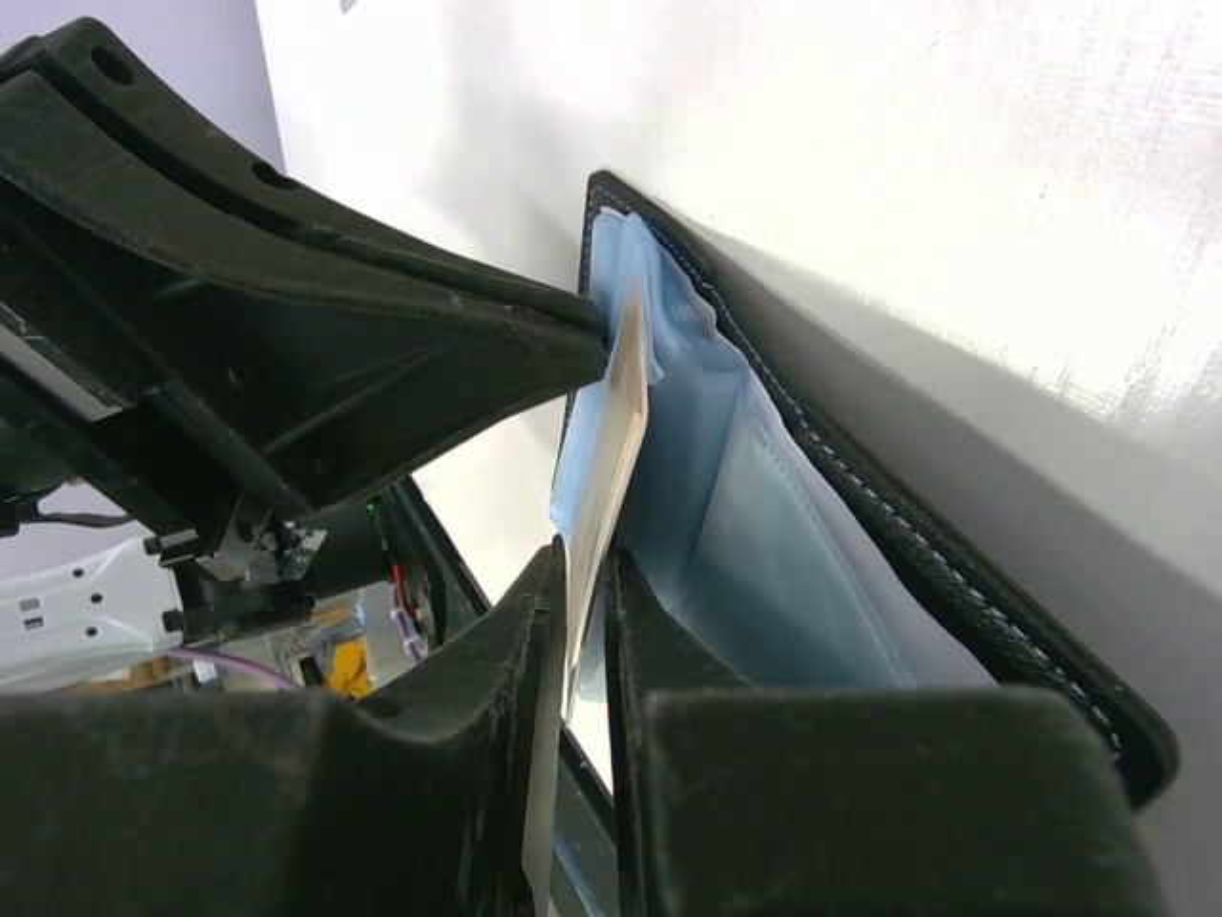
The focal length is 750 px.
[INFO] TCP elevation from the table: 36 mm
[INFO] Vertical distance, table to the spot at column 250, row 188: 76 mm
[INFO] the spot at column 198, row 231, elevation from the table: 88 mm
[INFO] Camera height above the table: 92 mm
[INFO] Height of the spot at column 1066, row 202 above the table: 0 mm
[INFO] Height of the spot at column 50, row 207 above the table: 110 mm
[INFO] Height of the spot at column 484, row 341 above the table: 38 mm
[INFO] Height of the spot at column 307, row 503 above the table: 80 mm
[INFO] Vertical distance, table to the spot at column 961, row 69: 0 mm
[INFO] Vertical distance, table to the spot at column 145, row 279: 99 mm
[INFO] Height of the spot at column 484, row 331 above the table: 38 mm
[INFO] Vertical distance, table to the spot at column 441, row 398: 46 mm
